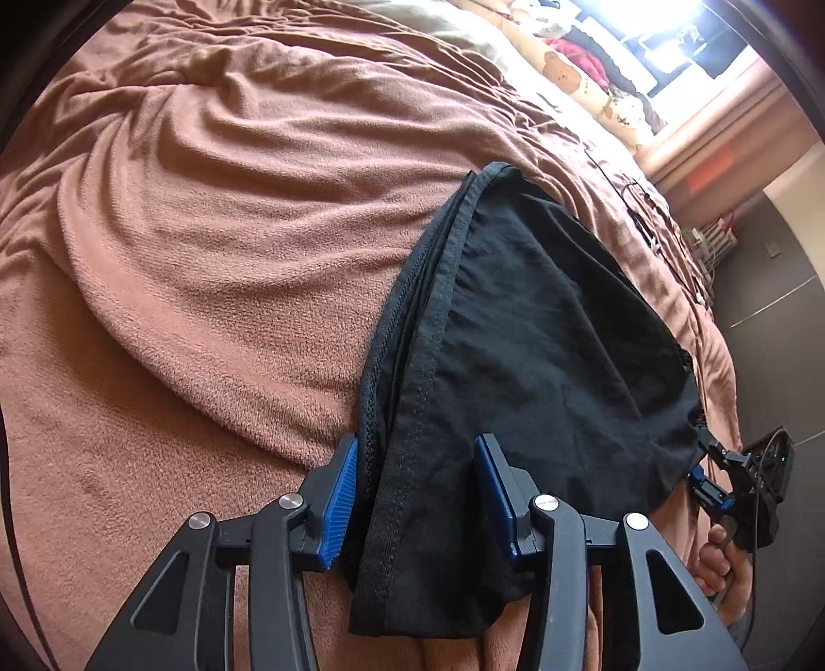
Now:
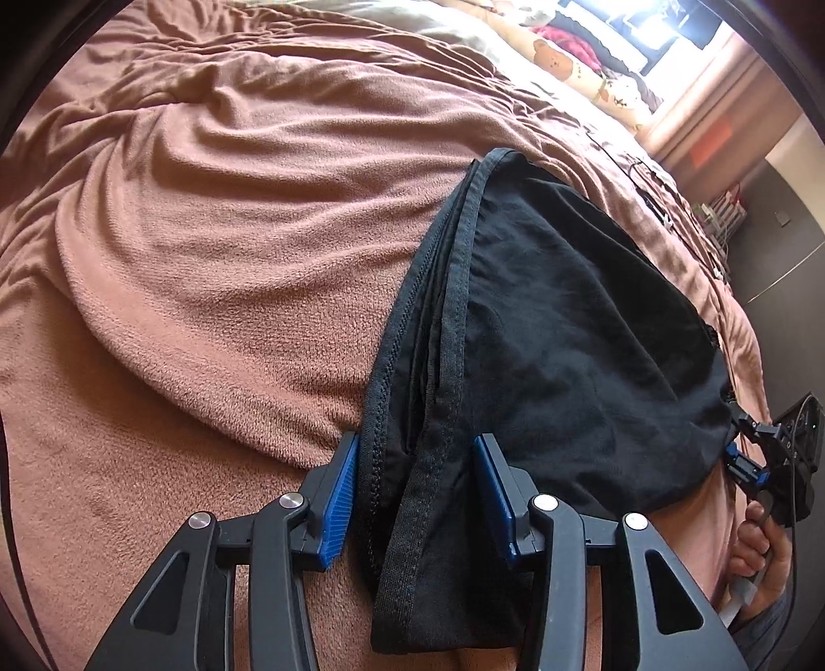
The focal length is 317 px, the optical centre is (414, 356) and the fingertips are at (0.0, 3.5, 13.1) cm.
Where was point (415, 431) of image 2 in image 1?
[391, 425]
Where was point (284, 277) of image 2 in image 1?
[281, 274]
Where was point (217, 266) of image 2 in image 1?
[216, 257]
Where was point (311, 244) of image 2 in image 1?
[307, 244]
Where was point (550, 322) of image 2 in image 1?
[530, 336]
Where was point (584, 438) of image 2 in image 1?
[552, 448]
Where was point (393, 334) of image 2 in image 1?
[382, 337]
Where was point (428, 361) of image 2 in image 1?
[406, 363]
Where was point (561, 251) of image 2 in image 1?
[546, 269]
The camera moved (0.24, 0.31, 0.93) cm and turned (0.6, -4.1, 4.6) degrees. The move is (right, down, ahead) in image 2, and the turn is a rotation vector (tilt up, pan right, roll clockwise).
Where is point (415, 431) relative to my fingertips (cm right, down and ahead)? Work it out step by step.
In image 1: (391, 425)
Lens distortion: small
With the camera's turn undone = (391, 425) rotated by (-0.6, 4.1, -4.6) degrees = (419, 429)
Shift in x = 419 - 415 = 4 px, too small to triangulate
Depth by eye: about 11.5 cm
Right of the camera = (x - centre x) * depth / focal length = (415 - 414) * 11.5 / 317 = 0.0 cm
Down from the camera = (y - centre y) * depth / focal length = (431 - 356) * 11.5 / 317 = 2.7 cm
From the fingertips = (right, down, depth) - fingertips = (0.0, 2.7, 11.5) - (0.0, 3.5, 13.1) = (0.0, -0.8, -1.6) cm
If I closed now, would that point be between the fingertips? maybe
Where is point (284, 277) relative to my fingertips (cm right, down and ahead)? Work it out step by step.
In image 1: (281, 274)
Lens distortion: too large to triangulate
Depth by eye: about 12.6 cm
Right of the camera: about -5.6 cm
Down from the camera: about -3.4 cm
From the fingertips = (right, down, depth) - fingertips = (-5.6, -3.4, 12.6) - (0.0, 3.5, 13.1) = (-5.6, -6.9, -0.5) cm
If I closed now, would that point be between the fingertips? no
